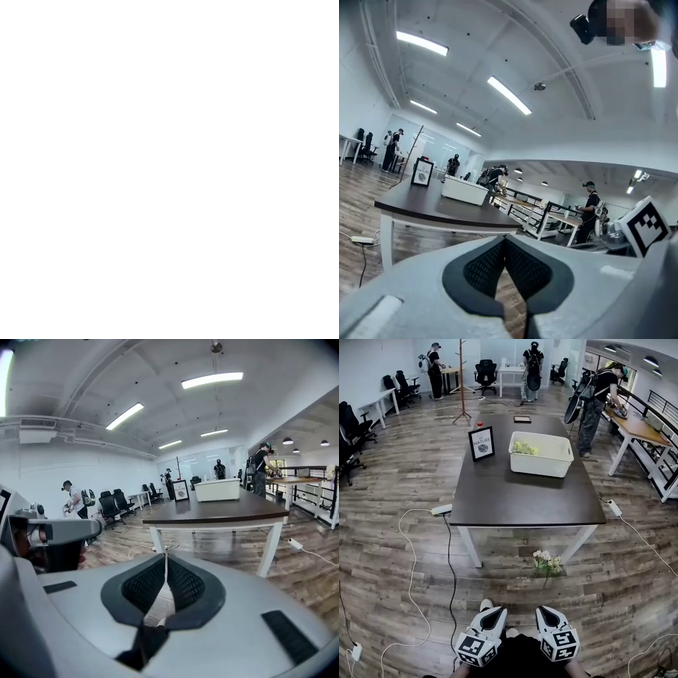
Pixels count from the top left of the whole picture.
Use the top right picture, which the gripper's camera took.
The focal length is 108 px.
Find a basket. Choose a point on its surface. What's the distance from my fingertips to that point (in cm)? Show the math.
Where the fingertips would meet: at (513, 231), depth ~ 11.0 cm
Basket: at (465, 190), depth ~ 78.6 cm
Forward = object depth - fingertip depth = 78.6 - 11.0 = 67.6 cm
Right of the fingertips ~ -30.6 cm
Down from the fingertips ~ 1.1 cm
Straight-line distance = sqrt(forward**2 + right**2 + down**2) = sqrt(67.6**2 + (-30.6)**2 + 1.1**2) = 74.2 cm
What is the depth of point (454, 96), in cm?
348.0
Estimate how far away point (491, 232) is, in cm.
59.9
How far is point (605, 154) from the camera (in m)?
1.998
